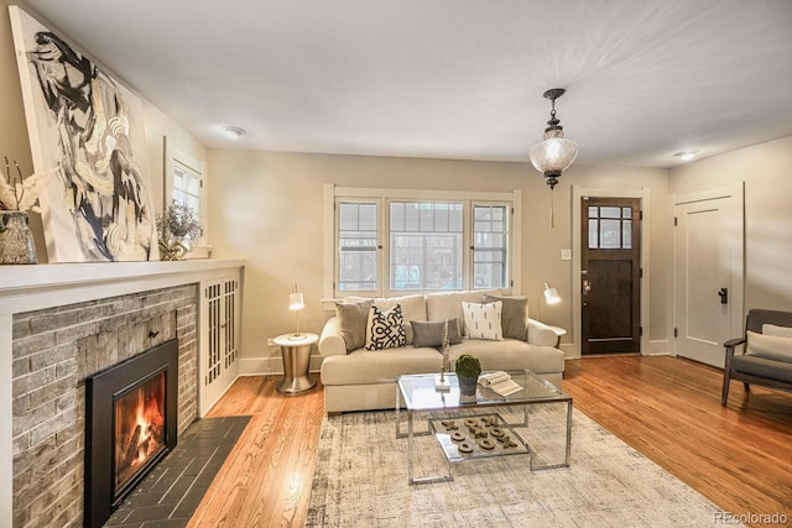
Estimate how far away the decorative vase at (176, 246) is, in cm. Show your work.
Opposite edges: (158, 246), (191, 246)
Real span ≈ 25.6 cm
Span in the image = 191 − 158 = 33 px
Focal length ≈ 340 px
Depth = focal length × real span ÷ span in the image = 340 × 25.6 ÷ 33 = 263.8 cm
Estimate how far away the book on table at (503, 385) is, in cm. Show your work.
Opposite edges: (484, 374), (518, 391)
Real span ≈ 27.0 cm
Span in the image = √((518 − 484)² + (391 − 374)²) = 38 px
Depth = focal length × real span ÷ span in the image = 340 × 27.0 ÷ 38 = 241.6 cm
